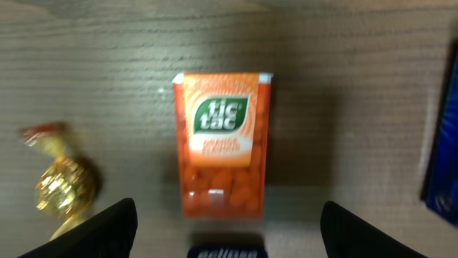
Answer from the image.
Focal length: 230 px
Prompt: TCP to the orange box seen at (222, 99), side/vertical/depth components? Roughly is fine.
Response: 2 millimeters left, 44 millimeters up and 17 millimeters forward in the hand's frame.

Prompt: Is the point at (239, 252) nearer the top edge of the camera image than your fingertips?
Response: No.

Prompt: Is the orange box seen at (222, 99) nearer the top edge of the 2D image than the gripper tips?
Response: Yes.

